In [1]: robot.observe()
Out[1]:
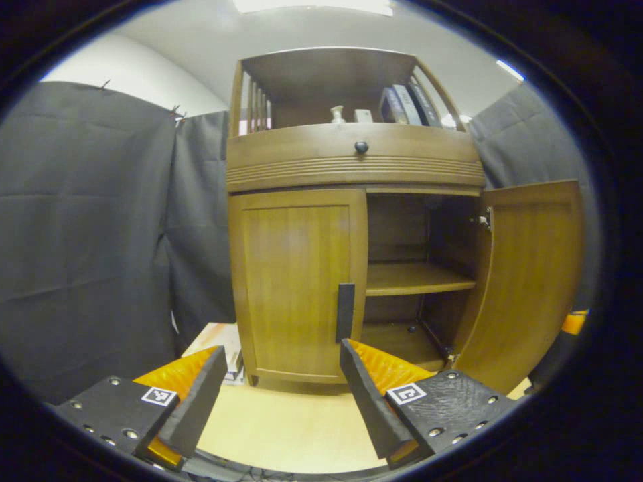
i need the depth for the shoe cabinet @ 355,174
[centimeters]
approximately 40.4cm
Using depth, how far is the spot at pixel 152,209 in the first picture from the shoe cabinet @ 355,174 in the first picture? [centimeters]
approximately 95.6cm
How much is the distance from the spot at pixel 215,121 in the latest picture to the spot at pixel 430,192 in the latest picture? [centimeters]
approximately 123.6cm
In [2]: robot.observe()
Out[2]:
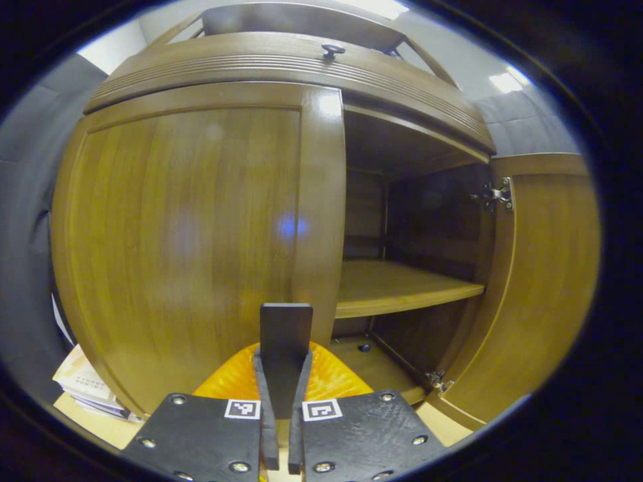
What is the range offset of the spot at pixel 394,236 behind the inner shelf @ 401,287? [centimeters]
approximately 29.1cm
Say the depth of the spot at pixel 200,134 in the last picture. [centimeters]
approximately 12.8cm
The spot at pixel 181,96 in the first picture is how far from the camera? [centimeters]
approximately 125.2cm
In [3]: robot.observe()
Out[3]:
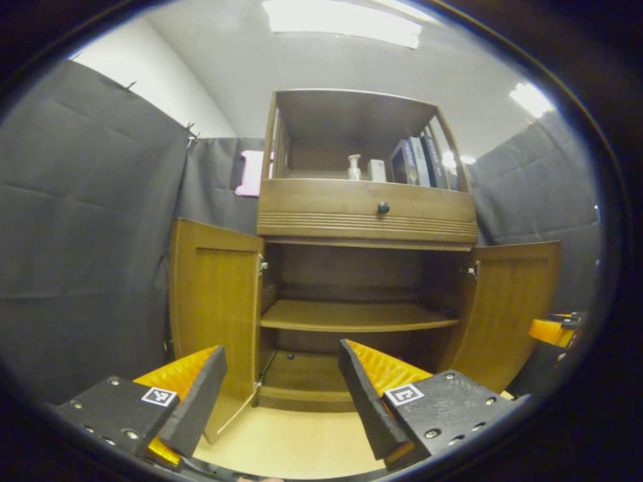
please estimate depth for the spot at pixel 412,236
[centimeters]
approximately 47.2cm
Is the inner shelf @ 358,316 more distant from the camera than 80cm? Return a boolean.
false
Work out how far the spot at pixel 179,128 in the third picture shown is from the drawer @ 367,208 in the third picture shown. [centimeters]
approximately 130.2cm
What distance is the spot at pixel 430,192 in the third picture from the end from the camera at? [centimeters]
approximately 40.9cm
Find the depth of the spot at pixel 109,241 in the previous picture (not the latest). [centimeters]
approximately 11.0cm
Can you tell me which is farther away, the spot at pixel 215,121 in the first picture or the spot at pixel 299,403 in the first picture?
the spot at pixel 215,121 in the first picture
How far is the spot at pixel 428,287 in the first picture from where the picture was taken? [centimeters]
approximately 43.9cm
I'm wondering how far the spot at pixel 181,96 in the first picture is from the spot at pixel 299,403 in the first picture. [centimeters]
approximately 259.0cm
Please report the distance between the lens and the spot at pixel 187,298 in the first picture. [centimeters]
approximately 90.0cm
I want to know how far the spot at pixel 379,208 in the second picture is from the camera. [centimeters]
approximately 60.9cm
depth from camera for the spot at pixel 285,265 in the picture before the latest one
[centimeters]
approximately 15.7cm
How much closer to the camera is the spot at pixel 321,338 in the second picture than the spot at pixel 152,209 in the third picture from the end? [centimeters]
61.7cm
